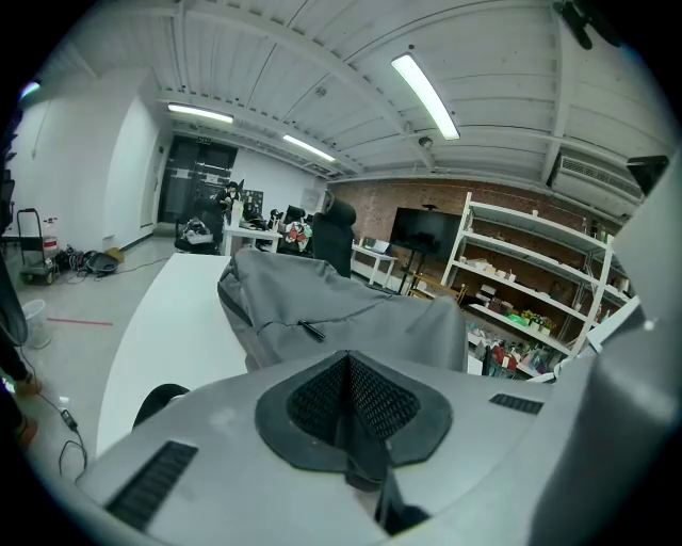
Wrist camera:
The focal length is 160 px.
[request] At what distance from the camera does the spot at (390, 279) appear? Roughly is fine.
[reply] Estimated at 332 centimetres.
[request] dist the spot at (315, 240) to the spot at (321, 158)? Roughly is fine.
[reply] Straight line: 431 centimetres.
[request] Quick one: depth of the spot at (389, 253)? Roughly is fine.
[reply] Maybe 331 centimetres.
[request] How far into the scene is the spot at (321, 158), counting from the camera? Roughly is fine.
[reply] About 384 centimetres from the camera.
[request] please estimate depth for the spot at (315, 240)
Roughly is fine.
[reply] It's about 76 centimetres away.
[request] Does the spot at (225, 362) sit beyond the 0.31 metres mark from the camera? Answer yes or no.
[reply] no
